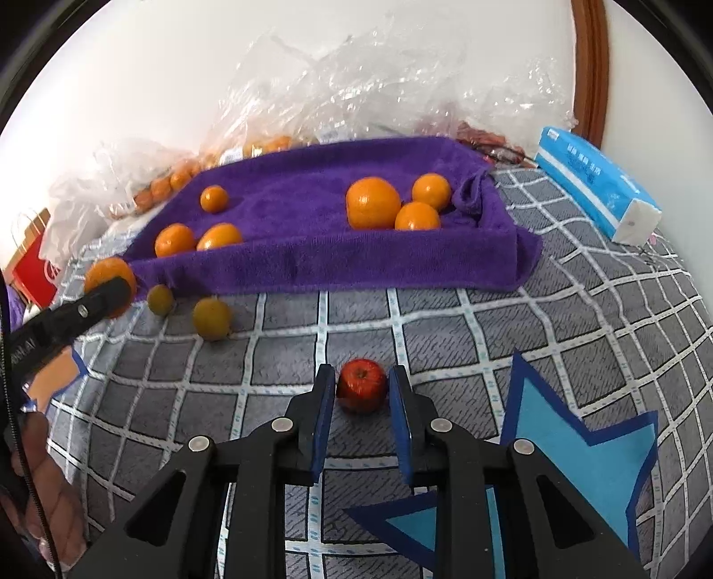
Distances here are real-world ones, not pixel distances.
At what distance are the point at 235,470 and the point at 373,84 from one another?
368 mm

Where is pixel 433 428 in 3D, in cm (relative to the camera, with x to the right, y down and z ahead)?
(2.1, 3.6, 7.3)

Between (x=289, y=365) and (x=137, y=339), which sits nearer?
(x=289, y=365)

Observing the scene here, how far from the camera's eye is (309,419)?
0.078 metres

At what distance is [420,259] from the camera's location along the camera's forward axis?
0.152m

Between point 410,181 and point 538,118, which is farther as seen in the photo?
point 538,118

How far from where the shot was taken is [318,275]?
0.540 ft

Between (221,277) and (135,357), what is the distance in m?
0.094

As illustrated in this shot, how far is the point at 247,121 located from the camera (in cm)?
32.2

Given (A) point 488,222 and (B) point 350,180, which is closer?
(A) point 488,222

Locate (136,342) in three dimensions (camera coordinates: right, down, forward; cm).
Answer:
(-17.3, 3.0, 15.8)

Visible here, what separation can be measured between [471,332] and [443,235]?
0.181ft

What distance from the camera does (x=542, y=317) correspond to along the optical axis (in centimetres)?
13.3

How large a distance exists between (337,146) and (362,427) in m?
0.295

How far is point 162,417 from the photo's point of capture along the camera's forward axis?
0.386 feet

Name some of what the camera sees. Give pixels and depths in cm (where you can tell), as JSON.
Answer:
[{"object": "red paper bag", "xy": [33, 263]}, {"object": "small red apple", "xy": [361, 385], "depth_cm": 10.3}, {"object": "blue tissue pack", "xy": [593, 182]}, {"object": "tray", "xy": [312, 258], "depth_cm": 15.8}]

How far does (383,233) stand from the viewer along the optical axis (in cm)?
14.8

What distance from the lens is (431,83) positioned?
9.06 inches
